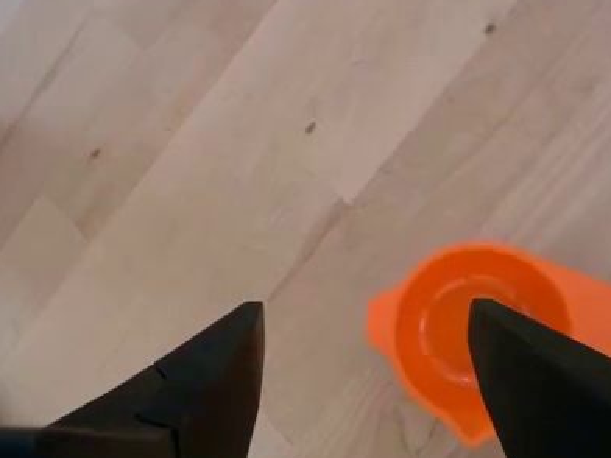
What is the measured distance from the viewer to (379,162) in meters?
0.212

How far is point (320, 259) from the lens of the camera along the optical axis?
0.214 m

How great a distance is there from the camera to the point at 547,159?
190 millimetres

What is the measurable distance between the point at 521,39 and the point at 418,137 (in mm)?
56

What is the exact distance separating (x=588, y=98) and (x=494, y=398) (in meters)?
0.145

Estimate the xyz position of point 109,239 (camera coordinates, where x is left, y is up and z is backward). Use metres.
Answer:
(0.096, -0.005, -0.252)

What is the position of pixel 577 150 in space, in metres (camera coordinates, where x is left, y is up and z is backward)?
(-0.102, 0.030, -0.187)

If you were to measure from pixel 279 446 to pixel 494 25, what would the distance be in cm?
19.4

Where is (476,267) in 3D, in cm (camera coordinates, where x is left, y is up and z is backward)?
(-5.9, -1.3, -17.1)

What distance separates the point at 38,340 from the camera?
25.7cm

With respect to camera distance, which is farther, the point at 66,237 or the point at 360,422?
the point at 66,237

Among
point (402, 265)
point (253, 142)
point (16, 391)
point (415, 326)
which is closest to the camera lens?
point (415, 326)

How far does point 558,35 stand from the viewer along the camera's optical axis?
0.642 ft

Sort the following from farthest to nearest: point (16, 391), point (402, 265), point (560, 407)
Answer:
point (16, 391)
point (402, 265)
point (560, 407)

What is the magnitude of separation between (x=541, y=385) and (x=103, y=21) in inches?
11.09

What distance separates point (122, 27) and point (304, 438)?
22.5 centimetres

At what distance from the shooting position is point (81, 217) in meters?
0.260

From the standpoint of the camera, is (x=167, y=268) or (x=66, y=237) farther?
(x=66, y=237)

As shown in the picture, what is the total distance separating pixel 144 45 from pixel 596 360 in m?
0.255

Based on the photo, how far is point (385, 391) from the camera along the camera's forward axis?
196mm

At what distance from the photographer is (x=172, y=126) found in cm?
25.0

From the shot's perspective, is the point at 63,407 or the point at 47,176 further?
the point at 47,176

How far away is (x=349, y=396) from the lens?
7.89 inches
